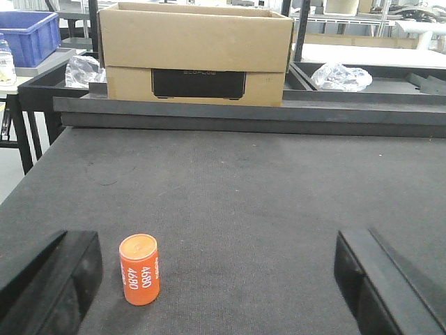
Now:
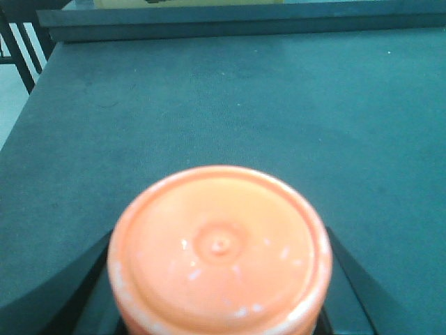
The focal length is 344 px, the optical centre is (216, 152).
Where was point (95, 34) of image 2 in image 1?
[104, 121]
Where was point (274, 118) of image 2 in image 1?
[272, 205]
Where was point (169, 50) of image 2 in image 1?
[172, 139]
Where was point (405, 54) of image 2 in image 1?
[396, 157]
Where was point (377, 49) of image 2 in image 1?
[369, 151]
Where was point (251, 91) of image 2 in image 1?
[249, 179]
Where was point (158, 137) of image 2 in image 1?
[153, 215]
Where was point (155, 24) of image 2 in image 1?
[161, 116]
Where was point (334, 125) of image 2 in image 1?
[332, 217]
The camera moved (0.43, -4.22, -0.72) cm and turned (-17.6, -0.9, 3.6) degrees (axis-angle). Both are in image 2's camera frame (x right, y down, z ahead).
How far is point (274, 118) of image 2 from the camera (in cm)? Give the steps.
In image 1: (272, 205)
Lens distortion: small
With the camera's turn undone = (272, 205) rotated by (17.6, 0.9, -3.6) degrees = (278, 95)
Shift in y = 95 - 118 = -23 px
Pixels from centre = 95 - 152 = -57 px
Depth = (focal length * move down - pixels from centre * move ahead) / shift = (344 * (-4.22) - (-57) * (-0.72)) / (-23) = (-1451.68 - 41.04) / (-23) = -1492.72 / (-23) = 64.9 cm
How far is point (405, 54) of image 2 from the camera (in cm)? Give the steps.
In image 1: (396, 157)
Lens distortion: small
With the camera's turn undone = (396, 157) rotated by (17.6, 0.9, -3.6) degrees = (409, 35)
Shift in y = 35 - 54 = -19 px
Pixels from centre = 35 - 152 = -117 px
Depth = (focal length * move down - pixels from centre * move ahead) / shift = (344 * (-4.22) - (-117) * (-0.72)) / (-19) = (-1451.68 - 84.24) / (-19) = -1535.92 / (-19) = 80.8 cm
